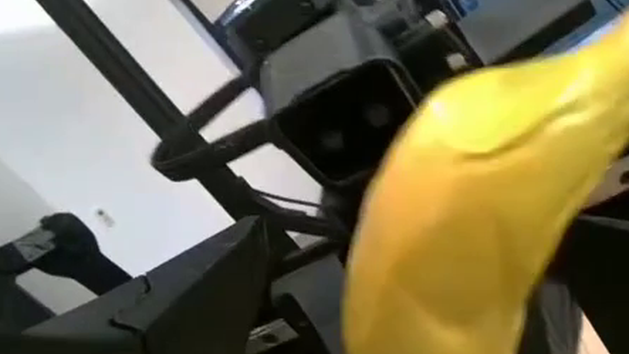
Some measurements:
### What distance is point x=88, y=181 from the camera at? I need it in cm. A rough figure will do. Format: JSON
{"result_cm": 293}

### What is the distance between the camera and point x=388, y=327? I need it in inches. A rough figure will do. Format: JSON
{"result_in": 3}

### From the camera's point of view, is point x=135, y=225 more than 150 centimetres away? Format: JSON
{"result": true}

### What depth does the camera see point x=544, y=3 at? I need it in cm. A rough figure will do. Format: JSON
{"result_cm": 93}

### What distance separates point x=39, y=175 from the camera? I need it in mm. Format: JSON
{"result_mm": 2780}

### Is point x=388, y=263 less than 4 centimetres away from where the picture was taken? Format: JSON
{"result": false}

